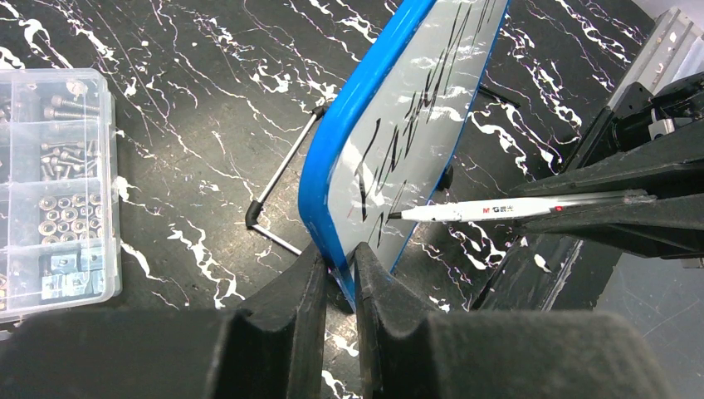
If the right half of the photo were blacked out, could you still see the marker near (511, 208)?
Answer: No
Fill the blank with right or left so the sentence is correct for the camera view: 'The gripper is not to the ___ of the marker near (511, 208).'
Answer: Right
